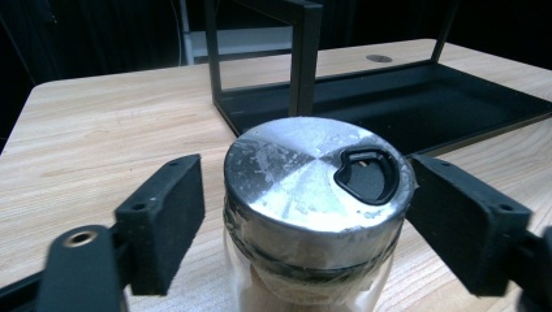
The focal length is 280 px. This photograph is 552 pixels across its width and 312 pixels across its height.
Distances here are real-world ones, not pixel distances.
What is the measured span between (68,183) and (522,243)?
25.6cm

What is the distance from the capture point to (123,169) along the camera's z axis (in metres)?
0.223

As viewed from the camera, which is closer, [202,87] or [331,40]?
[202,87]

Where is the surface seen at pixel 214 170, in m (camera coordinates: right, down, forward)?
(-0.051, 0.012, 0.231)

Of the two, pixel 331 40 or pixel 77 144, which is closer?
pixel 77 144

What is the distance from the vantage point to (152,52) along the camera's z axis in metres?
1.738

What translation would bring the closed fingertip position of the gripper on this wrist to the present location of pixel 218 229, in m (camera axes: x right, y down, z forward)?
(-0.047, 0.039, 0.067)

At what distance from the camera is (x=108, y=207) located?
0.617 feet

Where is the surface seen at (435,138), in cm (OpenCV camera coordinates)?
(15.5, -1.8, 27.3)

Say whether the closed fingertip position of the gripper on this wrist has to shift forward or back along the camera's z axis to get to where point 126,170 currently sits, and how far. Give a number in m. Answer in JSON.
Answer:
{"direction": "forward", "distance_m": 0.109}

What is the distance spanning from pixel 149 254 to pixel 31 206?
7.14 inches

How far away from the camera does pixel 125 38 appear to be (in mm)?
1648

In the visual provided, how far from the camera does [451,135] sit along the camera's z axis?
278 millimetres

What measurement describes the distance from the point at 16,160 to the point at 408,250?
12.06 inches

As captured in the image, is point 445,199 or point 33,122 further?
point 33,122

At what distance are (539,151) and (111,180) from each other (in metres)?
0.383

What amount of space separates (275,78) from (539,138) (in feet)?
1.058

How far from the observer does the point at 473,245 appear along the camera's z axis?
67 millimetres

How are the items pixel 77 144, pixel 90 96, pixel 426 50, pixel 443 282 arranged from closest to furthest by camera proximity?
pixel 443 282 < pixel 77 144 < pixel 90 96 < pixel 426 50

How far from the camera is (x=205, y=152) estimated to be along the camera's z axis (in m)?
0.250

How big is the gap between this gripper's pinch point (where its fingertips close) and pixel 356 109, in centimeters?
23.7

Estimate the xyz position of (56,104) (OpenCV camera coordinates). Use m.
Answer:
(-0.259, -0.062, 0.331)

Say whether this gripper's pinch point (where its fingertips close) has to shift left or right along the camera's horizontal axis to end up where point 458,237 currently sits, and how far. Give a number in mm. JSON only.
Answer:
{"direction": "right", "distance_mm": 37}

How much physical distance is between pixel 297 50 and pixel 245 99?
0.663ft

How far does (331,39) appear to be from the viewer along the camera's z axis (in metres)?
2.163

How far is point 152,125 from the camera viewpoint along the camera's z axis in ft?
0.952

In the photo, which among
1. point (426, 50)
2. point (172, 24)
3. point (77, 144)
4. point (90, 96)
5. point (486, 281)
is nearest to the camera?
point (486, 281)
